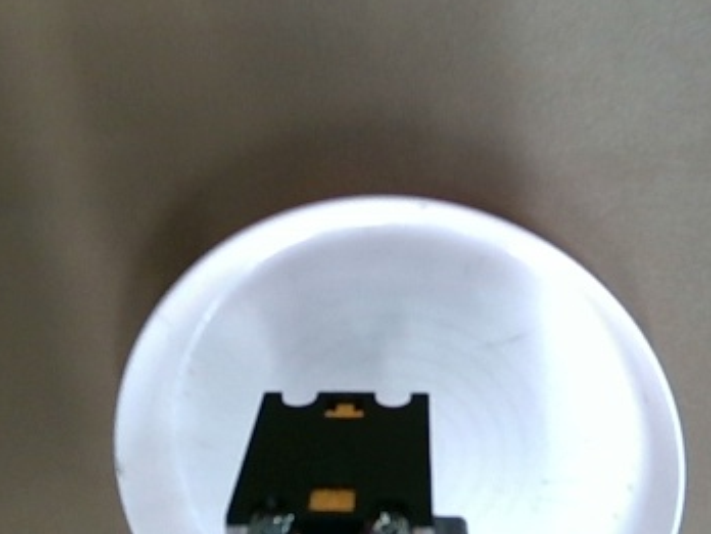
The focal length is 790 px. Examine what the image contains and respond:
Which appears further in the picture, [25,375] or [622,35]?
[25,375]

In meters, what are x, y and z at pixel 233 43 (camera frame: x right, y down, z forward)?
(-0.037, -0.069, 0.248)

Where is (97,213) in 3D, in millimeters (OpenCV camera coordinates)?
(-85, -18, 269)

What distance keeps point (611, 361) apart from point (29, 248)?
0.197 m

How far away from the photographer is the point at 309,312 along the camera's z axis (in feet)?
0.857

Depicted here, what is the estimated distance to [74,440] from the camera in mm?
291

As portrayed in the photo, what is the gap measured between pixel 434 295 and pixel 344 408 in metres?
0.115

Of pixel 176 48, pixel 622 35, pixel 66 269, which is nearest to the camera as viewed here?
pixel 622 35

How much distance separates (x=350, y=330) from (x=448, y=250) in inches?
1.68

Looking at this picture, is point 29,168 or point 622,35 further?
point 29,168

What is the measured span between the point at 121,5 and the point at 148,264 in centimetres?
8.3

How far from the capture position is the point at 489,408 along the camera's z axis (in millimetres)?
261

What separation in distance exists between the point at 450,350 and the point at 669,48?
4.51 inches

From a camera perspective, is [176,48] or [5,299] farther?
[5,299]

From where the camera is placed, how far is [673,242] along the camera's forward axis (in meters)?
0.240

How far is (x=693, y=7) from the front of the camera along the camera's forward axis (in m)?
0.223

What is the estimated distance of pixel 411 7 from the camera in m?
0.237

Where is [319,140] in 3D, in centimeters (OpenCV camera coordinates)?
(-1.1, -4.0, 25.1)

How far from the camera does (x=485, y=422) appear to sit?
26.2 centimetres

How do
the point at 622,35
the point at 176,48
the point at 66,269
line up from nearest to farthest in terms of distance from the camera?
the point at 622,35, the point at 176,48, the point at 66,269

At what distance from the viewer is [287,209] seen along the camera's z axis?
0.258 metres

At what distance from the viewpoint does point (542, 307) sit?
247 millimetres

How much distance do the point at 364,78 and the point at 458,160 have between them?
0.038m
